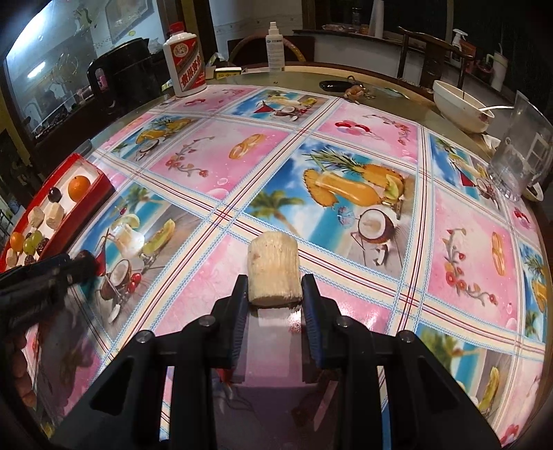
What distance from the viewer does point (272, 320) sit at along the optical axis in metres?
0.117

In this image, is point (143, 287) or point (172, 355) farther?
point (143, 287)

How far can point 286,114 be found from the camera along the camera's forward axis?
26.4 cm

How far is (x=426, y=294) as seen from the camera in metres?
0.114

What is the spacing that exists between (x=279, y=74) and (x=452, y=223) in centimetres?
48.5

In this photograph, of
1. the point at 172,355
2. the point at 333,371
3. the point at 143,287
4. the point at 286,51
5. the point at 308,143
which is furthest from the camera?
the point at 286,51

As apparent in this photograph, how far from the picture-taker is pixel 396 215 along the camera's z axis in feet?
0.504

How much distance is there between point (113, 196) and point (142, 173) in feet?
0.153

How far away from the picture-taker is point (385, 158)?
0.651 ft

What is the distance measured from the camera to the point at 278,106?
0.930 feet

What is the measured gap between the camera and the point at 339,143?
0.215 meters

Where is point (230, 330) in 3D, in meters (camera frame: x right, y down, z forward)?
(-0.017, 0.039, 0.074)

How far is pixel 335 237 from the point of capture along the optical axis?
0.147 meters

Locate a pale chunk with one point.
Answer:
(273, 270)

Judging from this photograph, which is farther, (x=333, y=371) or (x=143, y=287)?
(x=143, y=287)

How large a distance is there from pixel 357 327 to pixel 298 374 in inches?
2.09

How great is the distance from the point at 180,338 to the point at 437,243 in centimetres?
18.3

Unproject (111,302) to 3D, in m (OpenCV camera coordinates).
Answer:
(-0.128, 0.058, 0.124)
